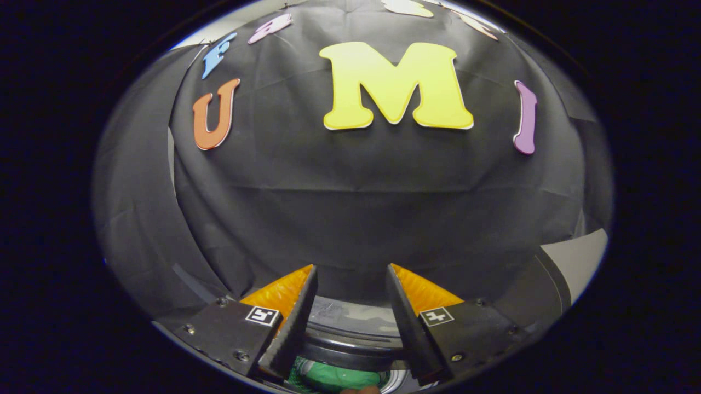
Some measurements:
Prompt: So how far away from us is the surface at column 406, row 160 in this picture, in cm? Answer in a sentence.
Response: From where the picture was taken, the surface at column 406, row 160 is about 41 cm away.

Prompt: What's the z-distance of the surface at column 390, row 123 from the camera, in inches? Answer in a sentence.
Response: Along the camera's viewing axis, the surface at column 390, row 123 is 15 in out.

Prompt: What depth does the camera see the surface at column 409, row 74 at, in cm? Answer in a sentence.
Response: The camera sees the surface at column 409, row 74 at a depth of 32 cm.

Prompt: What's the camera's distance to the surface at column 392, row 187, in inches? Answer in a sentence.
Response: The surface at column 392, row 187 sits 17 in from the camera.

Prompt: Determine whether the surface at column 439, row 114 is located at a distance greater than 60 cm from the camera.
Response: Nope.

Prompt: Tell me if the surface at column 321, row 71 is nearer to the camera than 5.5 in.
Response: Nope.

